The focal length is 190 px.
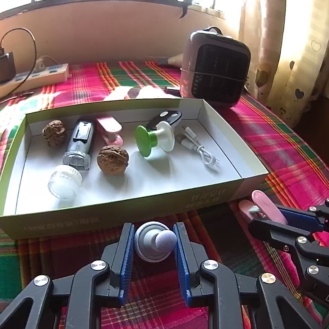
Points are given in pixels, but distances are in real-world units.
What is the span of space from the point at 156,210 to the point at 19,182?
138 millimetres

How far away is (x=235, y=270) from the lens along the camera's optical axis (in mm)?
132

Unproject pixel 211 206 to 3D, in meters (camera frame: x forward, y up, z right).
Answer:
(0.175, -0.039, 0.045)

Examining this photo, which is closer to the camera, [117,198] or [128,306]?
[128,306]

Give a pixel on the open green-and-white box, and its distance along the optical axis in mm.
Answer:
(122, 214), 130 mm

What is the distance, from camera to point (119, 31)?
44.2 cm

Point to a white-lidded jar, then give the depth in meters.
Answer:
(65, 181), 0.137 meters

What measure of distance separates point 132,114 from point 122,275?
0.204m

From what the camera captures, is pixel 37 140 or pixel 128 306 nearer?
pixel 128 306

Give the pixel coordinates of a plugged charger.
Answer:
(4, 68)

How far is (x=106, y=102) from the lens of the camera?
214 mm

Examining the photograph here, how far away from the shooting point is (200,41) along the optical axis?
246 millimetres

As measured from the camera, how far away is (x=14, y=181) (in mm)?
137

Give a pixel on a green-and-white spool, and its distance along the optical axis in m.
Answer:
(153, 137), 0.192 m

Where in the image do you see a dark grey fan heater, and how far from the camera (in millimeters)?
(215, 71), 276 millimeters

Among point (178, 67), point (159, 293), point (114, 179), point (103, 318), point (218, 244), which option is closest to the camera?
point (103, 318)

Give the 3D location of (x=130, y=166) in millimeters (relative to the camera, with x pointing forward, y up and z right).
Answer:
(192, -2, -34)

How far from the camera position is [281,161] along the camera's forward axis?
25.5cm

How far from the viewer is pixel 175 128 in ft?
0.812

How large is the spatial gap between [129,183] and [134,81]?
27.8cm

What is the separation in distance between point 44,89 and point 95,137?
0.233m

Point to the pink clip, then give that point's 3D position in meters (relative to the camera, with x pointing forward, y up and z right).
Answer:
(268, 206), at (0.134, -0.032, 0.083)

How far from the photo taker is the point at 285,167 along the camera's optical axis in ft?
0.814
